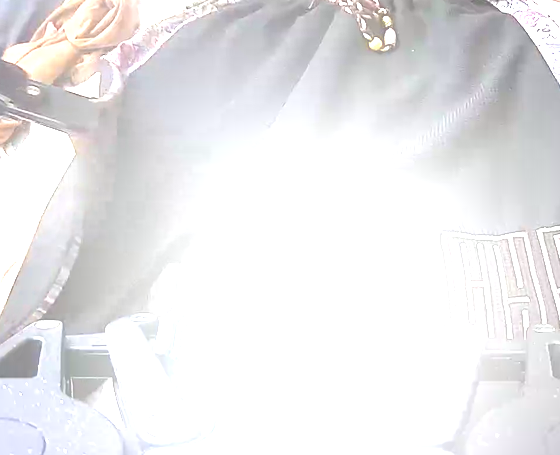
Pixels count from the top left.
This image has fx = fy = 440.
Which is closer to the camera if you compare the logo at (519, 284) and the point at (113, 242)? the logo at (519, 284)
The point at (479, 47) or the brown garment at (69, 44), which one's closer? the point at (479, 47)
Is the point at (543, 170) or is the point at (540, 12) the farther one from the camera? the point at (540, 12)
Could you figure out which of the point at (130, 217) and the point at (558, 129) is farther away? the point at (130, 217)
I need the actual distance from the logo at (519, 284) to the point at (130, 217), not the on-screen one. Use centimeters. 26.4 centimeters
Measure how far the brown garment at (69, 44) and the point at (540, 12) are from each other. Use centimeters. 56.9 centimeters
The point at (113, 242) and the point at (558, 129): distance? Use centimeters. 32.0 centimeters
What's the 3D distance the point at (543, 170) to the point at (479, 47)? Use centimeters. 13.4 centimeters
